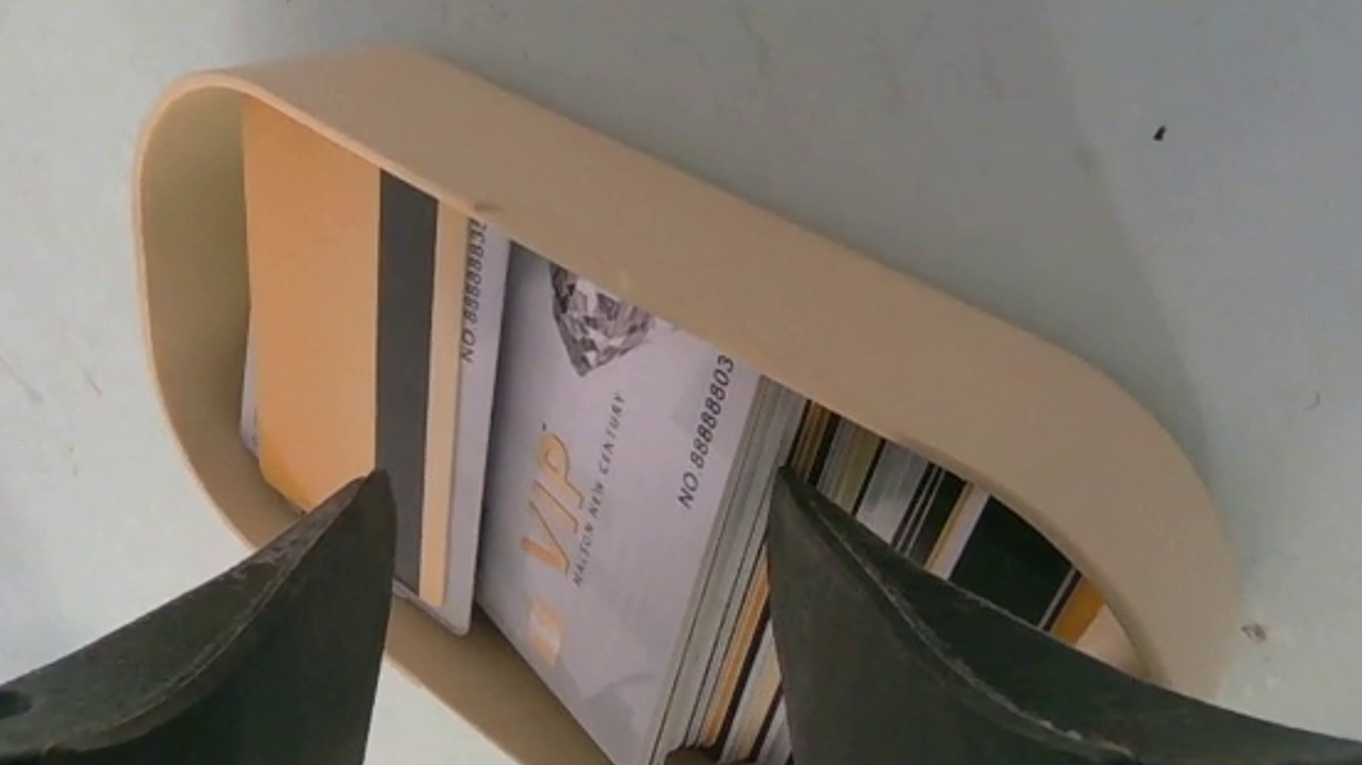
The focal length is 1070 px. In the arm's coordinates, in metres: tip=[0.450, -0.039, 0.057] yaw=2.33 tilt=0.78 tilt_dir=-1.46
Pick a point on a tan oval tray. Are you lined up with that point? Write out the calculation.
Tan oval tray: pixel (953, 381)
Where the gripper would land if lowered vertically: (619, 472)
Gap right in the picture ≈ 0.045 m
Gap up in the picture ≈ 0.027 m
Picture right, in the arm's axes = (cos(yaw), sin(yaw)) = (cos(2.33), sin(2.33)) = (-0.688, 0.725)
Picture up, in the arm's axes = (-sin(yaw), cos(yaw)) = (-0.725, -0.688)
Move = gap right * picture right + gap up * picture up = 0.045 * (-0.688, 0.725) + 0.027 * (-0.725, -0.688) = (-0.051, 0.014) m
Target = tip + move = (0.450, -0.039) + (-0.051, 0.014) = (0.399, -0.025) m
Length of the move = sqrt((-0.051)^2 + 0.014^2) = 0.053 m
Lined up (within 0.02 m)? 0.053 >= 0.02, so no
